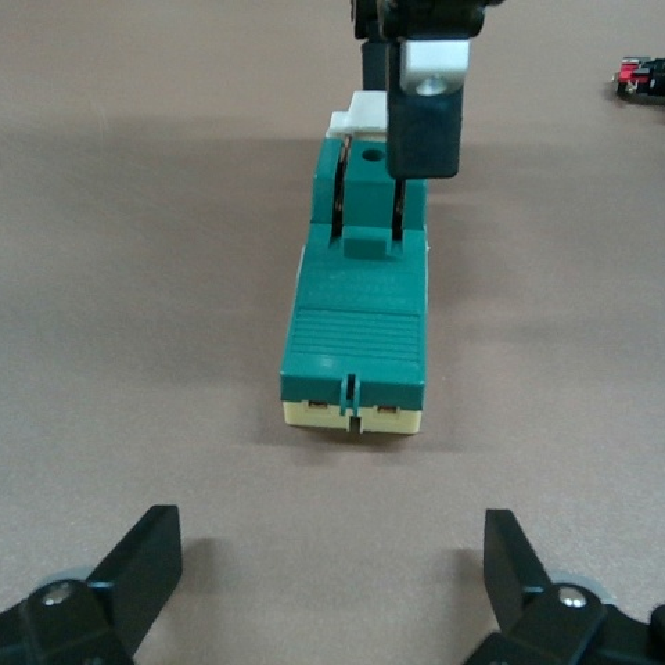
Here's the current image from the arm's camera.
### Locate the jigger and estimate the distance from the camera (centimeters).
I can't find the jigger in this picture.

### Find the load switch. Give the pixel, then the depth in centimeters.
(352, 311), 17.2 cm

